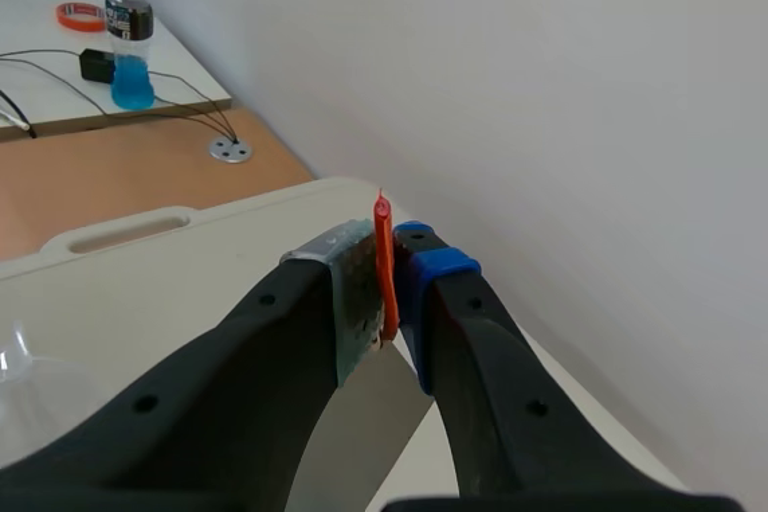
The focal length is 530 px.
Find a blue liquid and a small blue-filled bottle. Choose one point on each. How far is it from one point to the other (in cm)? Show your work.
Blue liquid: pixel (132, 92), depth ≈ 91.7 cm
Small blue-filled bottle: pixel (129, 16), depth ≈ 81.5 cm
Gap across the image ≈ 10.7 cm
Depth gap = 91.7 - 81.5 = 10.2 cm
Total distance = √(gap across the image² + depth gap²) = √(10.7² + 10.2²) = 14.8 cm
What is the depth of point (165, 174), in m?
0.845
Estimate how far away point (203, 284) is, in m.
0.467
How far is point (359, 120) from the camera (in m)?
0.844
